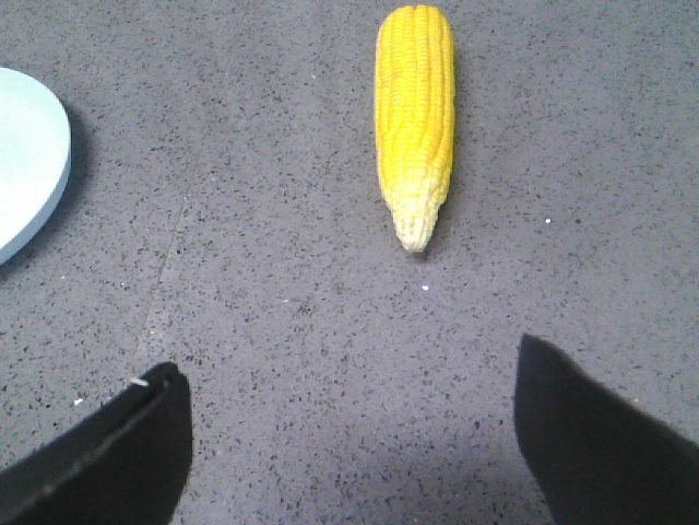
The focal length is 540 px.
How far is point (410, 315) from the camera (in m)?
0.289
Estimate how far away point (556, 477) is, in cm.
9.9
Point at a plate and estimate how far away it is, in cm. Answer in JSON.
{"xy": [35, 128], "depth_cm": 36.0}
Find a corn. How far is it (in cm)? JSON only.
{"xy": [413, 81], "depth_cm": 32.0}
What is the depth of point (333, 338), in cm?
28.3
